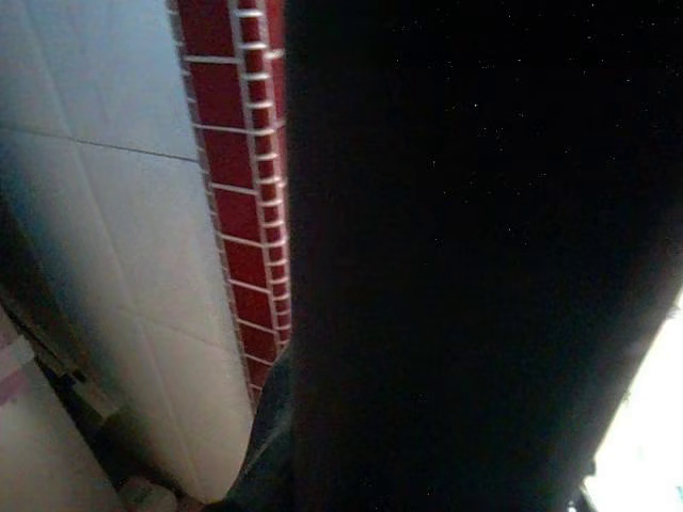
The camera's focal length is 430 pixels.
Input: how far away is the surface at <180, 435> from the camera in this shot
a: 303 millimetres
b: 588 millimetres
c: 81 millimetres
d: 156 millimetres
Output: b
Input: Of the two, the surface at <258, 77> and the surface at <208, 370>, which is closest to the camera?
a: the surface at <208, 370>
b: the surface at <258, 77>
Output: b
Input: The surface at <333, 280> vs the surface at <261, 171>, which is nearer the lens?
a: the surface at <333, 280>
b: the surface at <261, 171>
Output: a
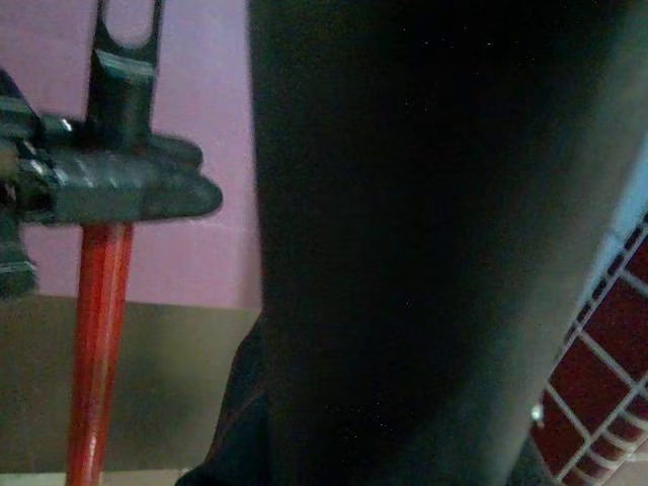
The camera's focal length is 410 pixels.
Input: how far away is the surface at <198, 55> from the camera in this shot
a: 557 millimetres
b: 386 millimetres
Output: b
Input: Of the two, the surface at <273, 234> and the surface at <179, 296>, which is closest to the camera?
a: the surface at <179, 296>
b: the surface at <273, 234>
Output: b
